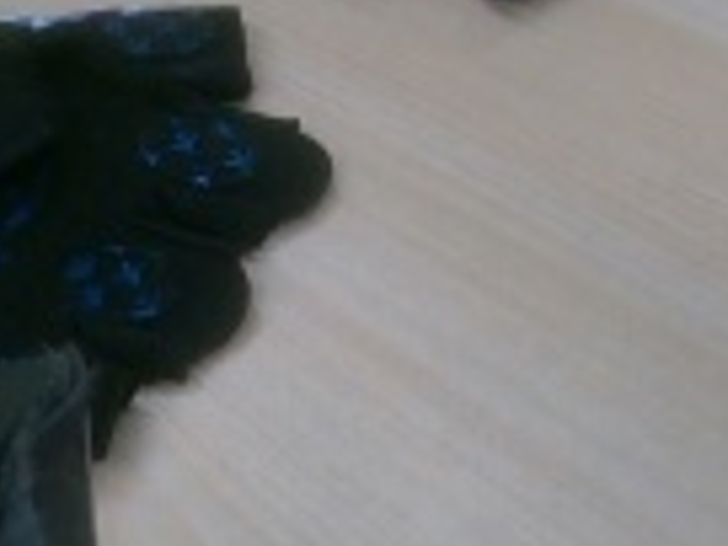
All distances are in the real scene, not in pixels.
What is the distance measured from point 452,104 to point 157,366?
6.8cm

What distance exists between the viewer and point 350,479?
0.504 feet

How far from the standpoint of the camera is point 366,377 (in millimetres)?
164

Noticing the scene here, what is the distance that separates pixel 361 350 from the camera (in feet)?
0.547

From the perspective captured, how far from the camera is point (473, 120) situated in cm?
19.3

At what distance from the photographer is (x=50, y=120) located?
185 mm

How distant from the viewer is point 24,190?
0.179 m

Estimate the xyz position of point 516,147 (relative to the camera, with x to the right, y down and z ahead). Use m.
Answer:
(0.024, -0.020, 0.189)

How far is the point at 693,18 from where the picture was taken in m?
0.203

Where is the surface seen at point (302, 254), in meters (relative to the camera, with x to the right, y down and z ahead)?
(-0.009, -0.003, 0.179)

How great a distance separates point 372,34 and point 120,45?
4.4 cm

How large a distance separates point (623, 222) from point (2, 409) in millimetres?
114

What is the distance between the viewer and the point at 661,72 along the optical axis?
0.196 meters

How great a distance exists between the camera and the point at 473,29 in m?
0.207

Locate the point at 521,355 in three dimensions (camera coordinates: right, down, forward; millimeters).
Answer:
(22, 12, 163)
